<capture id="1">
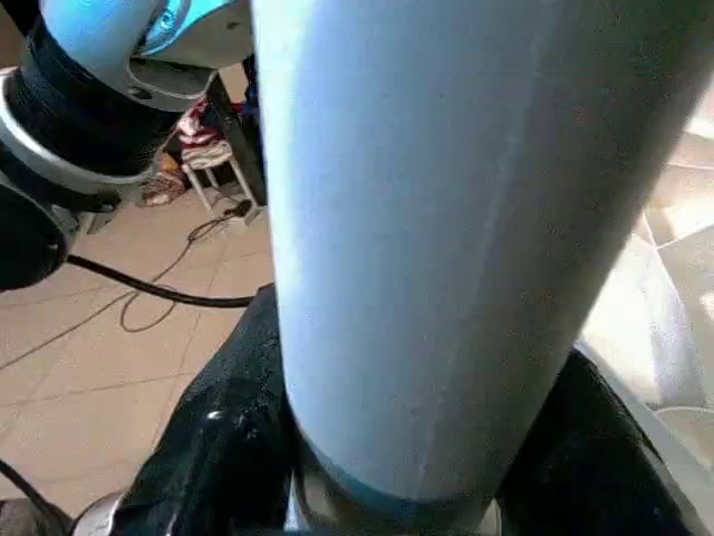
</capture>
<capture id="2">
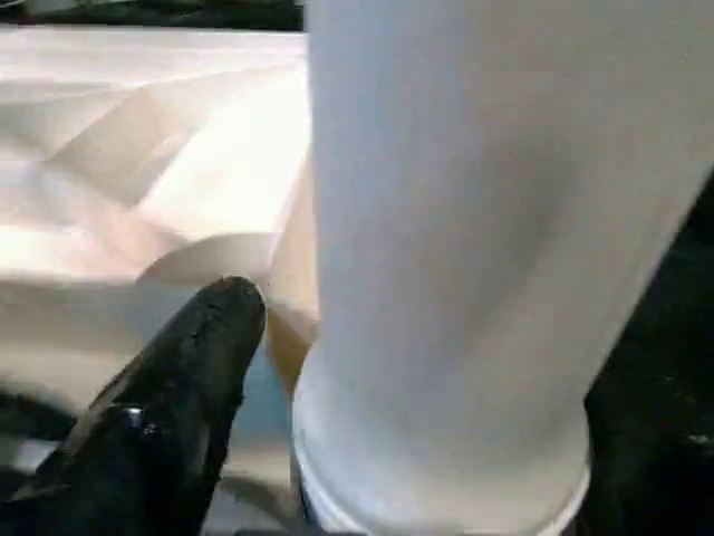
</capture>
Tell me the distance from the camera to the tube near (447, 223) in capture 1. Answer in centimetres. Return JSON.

{"estimate_cm": 4.4}

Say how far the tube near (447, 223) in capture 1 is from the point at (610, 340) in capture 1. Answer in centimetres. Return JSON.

{"estimate_cm": 28.5}

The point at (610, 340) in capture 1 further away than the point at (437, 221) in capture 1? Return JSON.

{"estimate": true}

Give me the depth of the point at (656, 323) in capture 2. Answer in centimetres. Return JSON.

{"estimate_cm": 21.5}

